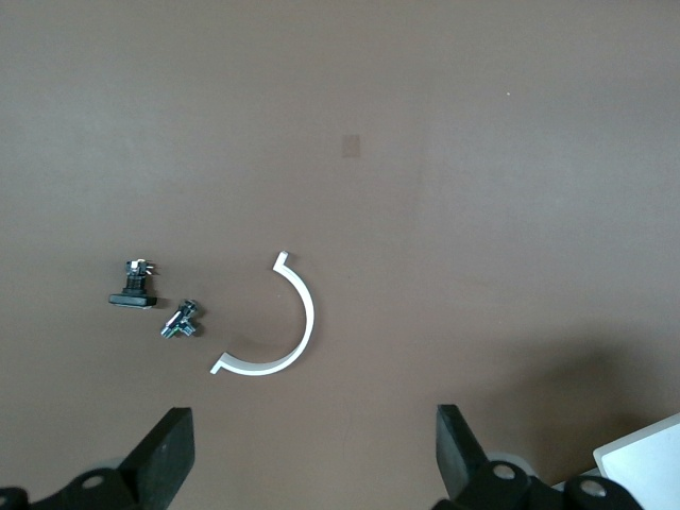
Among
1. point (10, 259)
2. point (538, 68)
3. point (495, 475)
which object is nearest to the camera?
point (495, 475)

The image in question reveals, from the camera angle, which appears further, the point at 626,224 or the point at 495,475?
the point at 626,224

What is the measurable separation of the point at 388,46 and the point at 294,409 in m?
0.51

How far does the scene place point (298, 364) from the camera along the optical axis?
1.896 feet

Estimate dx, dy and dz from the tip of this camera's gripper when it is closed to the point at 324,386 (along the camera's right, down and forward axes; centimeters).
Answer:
(-1.6, 11.7, 41.7)

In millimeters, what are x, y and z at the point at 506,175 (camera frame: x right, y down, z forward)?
(215, -111, 542)

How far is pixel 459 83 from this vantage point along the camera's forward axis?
528 mm

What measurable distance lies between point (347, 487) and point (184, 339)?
1.051 feet

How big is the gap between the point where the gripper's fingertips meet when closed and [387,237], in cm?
40.7

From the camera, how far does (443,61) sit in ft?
1.72

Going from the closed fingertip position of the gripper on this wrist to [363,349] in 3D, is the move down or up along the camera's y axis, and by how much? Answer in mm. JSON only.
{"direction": "down", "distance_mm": 62}

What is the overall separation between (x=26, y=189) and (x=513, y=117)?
65.8 centimetres

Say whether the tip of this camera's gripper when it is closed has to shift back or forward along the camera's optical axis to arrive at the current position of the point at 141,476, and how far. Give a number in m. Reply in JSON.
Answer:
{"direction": "back", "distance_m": 0.050}

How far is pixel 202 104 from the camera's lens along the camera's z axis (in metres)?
0.54

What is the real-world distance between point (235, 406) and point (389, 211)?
0.35 metres

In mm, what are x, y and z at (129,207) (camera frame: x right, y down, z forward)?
(-290, -70, 554)

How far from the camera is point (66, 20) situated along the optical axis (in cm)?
52.6

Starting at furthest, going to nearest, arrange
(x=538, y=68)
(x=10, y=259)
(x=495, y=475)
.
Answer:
(x=10, y=259) > (x=538, y=68) > (x=495, y=475)

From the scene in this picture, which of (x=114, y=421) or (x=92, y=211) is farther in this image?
(x=114, y=421)

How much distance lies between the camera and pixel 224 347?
0.58 meters

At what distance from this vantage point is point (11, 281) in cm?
56.9

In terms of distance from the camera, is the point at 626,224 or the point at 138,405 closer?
the point at 626,224

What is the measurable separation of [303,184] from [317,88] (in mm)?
124

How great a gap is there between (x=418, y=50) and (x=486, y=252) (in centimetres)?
27.7

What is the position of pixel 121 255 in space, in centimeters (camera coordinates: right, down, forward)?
(-30.5, -0.6, 56.2)

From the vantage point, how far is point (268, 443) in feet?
1.95

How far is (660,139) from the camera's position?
0.53 m
